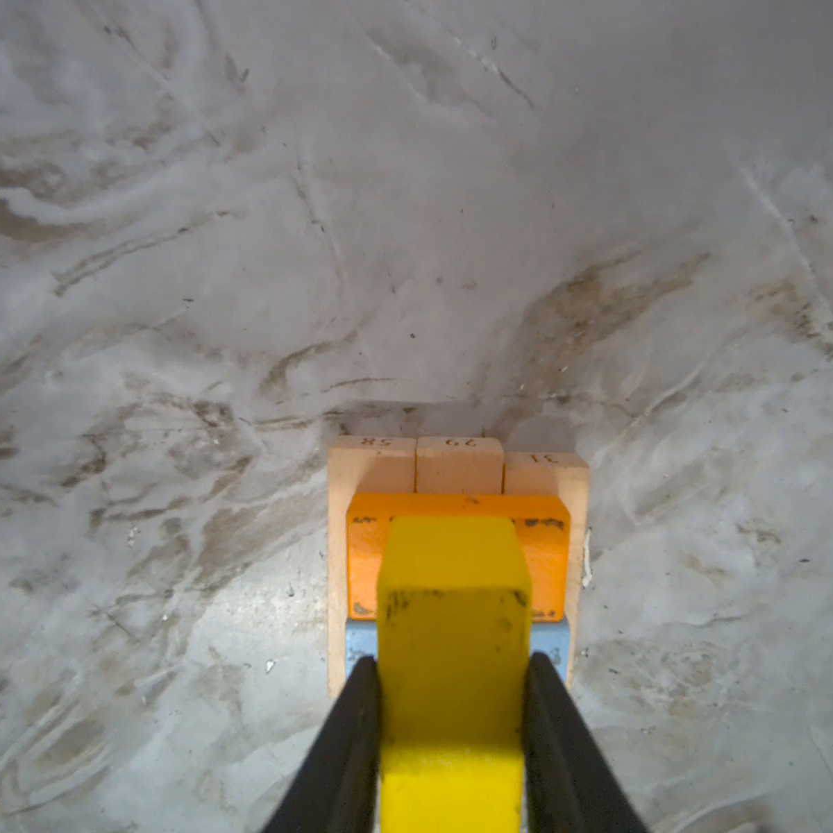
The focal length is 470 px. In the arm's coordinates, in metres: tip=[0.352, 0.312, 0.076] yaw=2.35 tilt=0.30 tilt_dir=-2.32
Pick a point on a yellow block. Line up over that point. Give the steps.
Yellow block: at (452, 576)
Going straight down, the gripper lands at: (447, 684)
Offset right in the image: about 0.001 m
Offset up in the image: about 0.024 m
Image right, in the arm's axes = (cos(yaw), sin(yaw)) = (cos(2.35), sin(2.35)) = (-0.703, 0.711)
Image up, in the arm's axes = (-sin(yaw), cos(yaw)) = (-0.711, -0.703)
Move = offset right * image right + offset up * image up = 0.001 * (-0.703, 0.711) + 0.024 * (-0.711, -0.703) = (-0.018, -0.016) m
Goal = tip + move = (0.352, 0.312) + (-0.018, -0.016) = (0.334, 0.296) m
Length of the move = sqrt((-0.018)^2 + (-0.016)^2) = 0.024 m
Lined up before moving (within 0.02 m)? 0.024 >= 0.02, so no
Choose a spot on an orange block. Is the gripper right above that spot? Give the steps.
Orange block: at (548, 570)
Going straight down, the gripper lands at: (447, 684)
Offset right in the image: about 0.026 m
Offset up in the image: about 0.008 m
Image right, in the arm's axes = (cos(yaw), sin(yaw)) = (cos(2.35), sin(2.35)) = (-0.703, 0.711)
Image up, in the arm's axes = (-sin(yaw), cos(yaw)) = (-0.711, -0.703)
Move = offset right * image right + offset up * image up = 0.026 * (-0.703, 0.711) + 0.008 * (-0.711, -0.703) = (-0.024, 0.013) m
Goal = tip + move = (0.352, 0.312) + (-0.024, 0.013) = (0.328, 0.325) m
Length of the move = sqrt((-0.024)^2 + 0.013^2) = 0.027 m
Lined up (within 0.02 m)? 0.027 >= 0.02, so no
